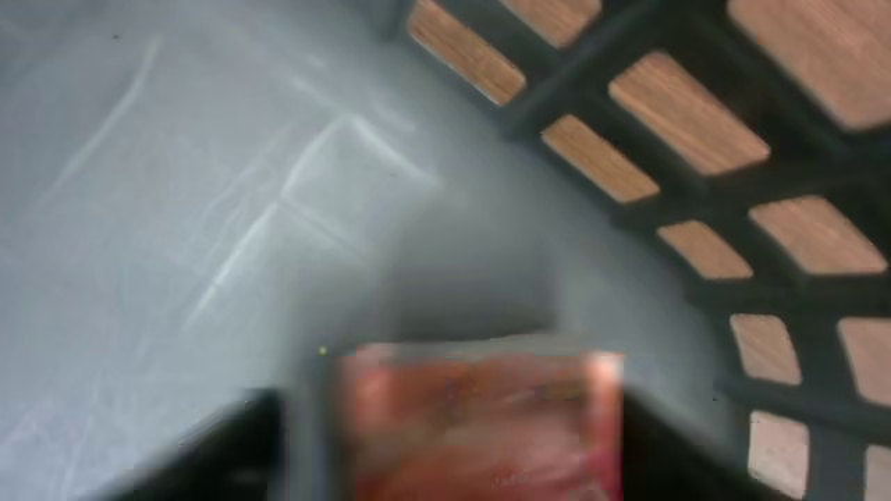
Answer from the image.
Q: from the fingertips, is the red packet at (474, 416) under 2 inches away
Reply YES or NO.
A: YES
